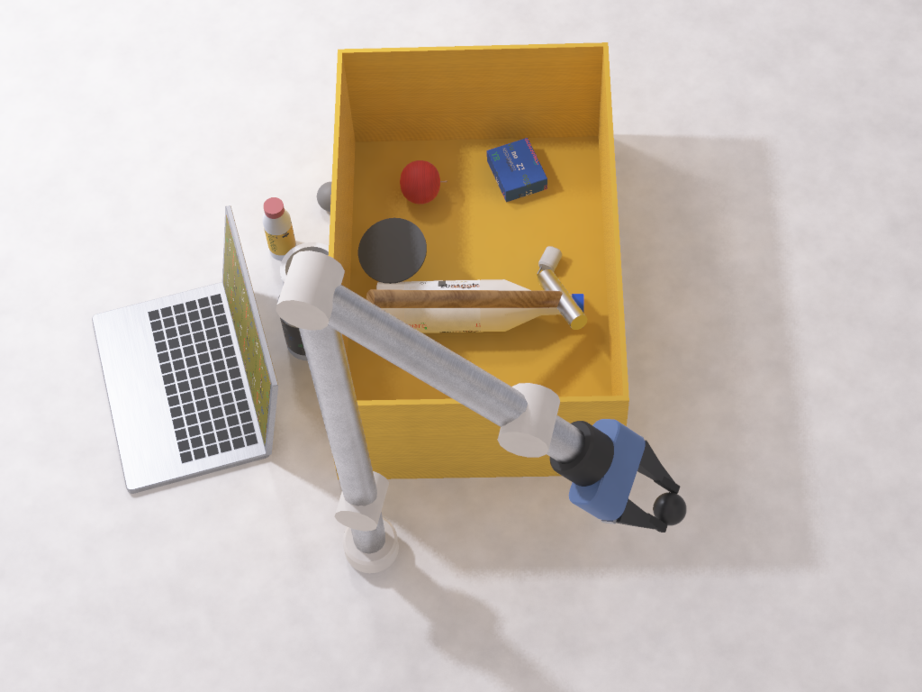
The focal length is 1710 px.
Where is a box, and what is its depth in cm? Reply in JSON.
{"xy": [517, 169], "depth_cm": 263.8}
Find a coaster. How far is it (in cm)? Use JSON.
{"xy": [392, 250], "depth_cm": 250.5}
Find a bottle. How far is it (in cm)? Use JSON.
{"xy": [277, 228], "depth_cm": 253.4}
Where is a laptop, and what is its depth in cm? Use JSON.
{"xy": [190, 377], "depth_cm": 249.3}
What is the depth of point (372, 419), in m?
2.257
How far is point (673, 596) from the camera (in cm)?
230.9
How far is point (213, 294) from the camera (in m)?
2.566
